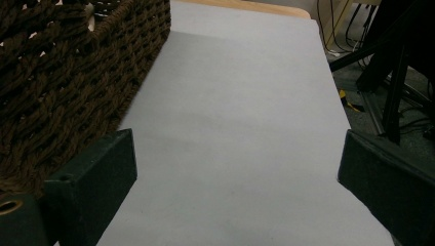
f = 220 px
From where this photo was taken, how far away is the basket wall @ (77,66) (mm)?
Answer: I'd estimate 128 millimeters.
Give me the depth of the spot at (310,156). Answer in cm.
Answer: That's 17.7 centimeters.
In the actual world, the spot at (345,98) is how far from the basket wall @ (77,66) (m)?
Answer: Around 1.258 meters, point to point.
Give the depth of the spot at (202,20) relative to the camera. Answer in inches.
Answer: Around 12.7 inches.
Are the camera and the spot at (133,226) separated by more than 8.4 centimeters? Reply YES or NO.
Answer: YES
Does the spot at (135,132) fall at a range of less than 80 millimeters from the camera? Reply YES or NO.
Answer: NO
